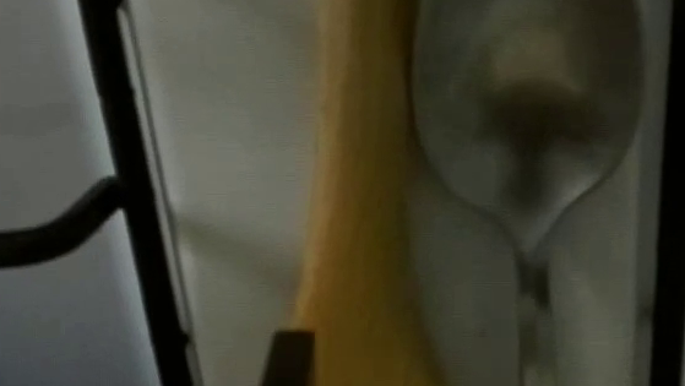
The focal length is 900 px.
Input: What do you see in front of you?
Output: A shiny metal spoon lies beside a yellowish-brown wooden utensil on a pale surface, with black bars on either side.
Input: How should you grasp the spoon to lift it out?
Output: Grip its narrow handle firmly.
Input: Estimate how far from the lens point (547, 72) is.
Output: 17 cm
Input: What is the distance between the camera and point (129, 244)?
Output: 21 cm
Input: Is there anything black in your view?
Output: Yes, there are black bars at the left and right.
